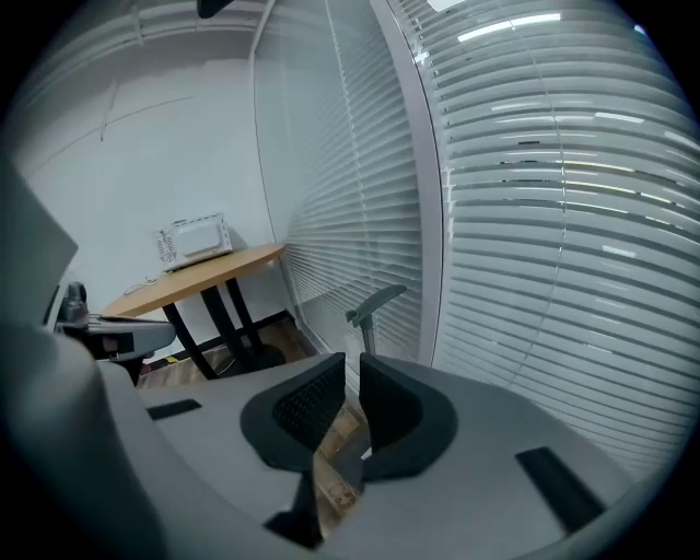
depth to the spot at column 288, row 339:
116.5 cm
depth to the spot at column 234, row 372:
84.5 cm
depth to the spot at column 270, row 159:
69.0 cm
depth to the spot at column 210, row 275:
38.7 cm
